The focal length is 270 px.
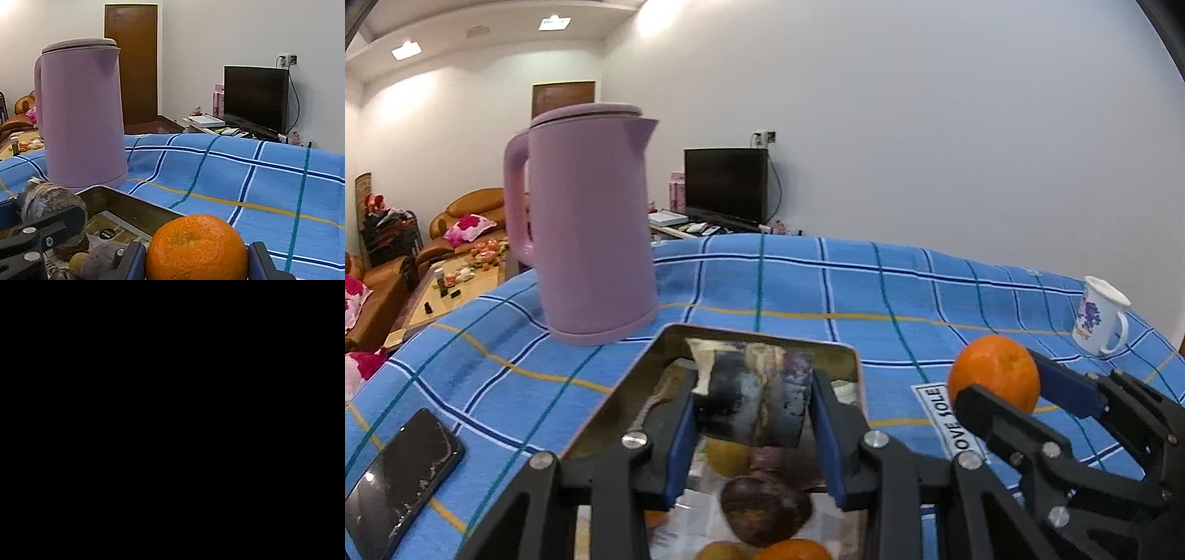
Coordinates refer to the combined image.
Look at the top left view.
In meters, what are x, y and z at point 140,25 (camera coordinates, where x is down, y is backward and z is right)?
(-1.938, -4.286, -0.560)

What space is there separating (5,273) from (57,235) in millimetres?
54

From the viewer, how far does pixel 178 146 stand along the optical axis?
46.4cm

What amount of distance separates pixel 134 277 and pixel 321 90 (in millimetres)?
1750

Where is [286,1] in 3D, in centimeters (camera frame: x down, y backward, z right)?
(-105.3, -168.8, 80.1)

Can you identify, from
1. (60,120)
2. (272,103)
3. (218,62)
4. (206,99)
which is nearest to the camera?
(60,120)

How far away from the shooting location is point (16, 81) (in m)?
3.781

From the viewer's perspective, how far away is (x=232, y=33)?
2.418 m

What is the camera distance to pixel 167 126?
4.259 m

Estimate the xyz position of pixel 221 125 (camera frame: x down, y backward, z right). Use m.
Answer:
(-0.130, -2.303, 0.419)

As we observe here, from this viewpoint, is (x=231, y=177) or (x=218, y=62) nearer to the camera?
(x=231, y=177)

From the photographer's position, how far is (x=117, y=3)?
13.368ft

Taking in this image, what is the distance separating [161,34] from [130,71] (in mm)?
802

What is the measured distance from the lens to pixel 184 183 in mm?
408

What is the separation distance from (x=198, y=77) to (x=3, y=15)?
3370 mm

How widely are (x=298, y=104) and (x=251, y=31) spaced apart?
0.828 meters

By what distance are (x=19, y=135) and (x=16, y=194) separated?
6.946ft

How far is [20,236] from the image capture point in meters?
0.109

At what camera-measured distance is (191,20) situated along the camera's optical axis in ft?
10.672

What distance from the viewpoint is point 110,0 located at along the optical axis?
158.50 inches

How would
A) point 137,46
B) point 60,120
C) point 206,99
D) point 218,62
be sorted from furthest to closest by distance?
1. point 137,46
2. point 206,99
3. point 218,62
4. point 60,120

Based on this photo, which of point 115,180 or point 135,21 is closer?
point 115,180

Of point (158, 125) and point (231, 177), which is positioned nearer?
point (231, 177)
